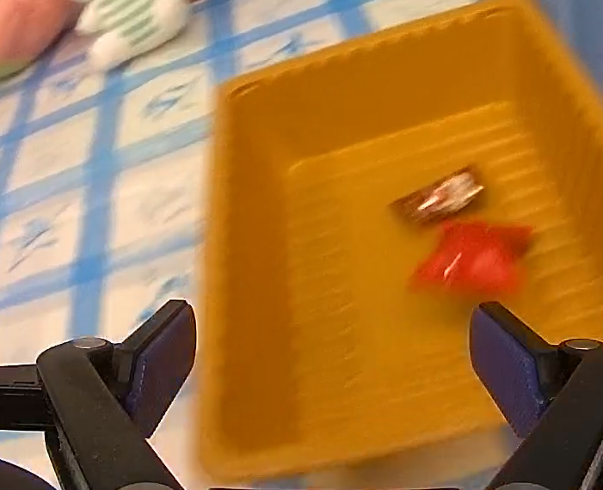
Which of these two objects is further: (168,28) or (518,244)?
(168,28)

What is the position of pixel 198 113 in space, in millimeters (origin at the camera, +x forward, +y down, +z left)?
(520, -106, 85)

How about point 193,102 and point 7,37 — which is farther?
point 7,37

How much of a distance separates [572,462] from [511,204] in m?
0.309

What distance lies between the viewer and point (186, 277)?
0.408 meters

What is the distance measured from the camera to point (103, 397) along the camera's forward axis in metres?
0.082

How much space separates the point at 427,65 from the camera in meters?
0.400

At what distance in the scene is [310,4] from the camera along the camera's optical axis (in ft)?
1.892

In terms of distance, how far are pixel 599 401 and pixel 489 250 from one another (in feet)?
0.733

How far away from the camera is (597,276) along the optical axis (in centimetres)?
30.4

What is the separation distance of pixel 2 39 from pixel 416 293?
21.97 inches

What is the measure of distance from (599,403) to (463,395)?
22.8cm

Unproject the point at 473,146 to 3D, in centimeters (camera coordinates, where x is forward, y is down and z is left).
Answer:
(39.6, -6.1, -10.9)

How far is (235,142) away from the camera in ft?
1.268

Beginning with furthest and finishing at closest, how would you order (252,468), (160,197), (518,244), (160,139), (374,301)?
(160,139), (160,197), (374,301), (518,244), (252,468)

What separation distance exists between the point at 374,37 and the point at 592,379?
350 mm

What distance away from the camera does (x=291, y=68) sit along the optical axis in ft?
1.324

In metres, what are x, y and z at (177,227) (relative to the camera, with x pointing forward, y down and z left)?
(0.442, -0.011, 0.085)

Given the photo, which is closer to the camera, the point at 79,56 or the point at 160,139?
the point at 160,139

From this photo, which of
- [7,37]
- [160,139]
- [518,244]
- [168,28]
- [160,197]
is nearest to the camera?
[518,244]

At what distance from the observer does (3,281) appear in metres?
0.466

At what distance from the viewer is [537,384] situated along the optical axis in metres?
0.094

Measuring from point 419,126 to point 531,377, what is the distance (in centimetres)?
34.3
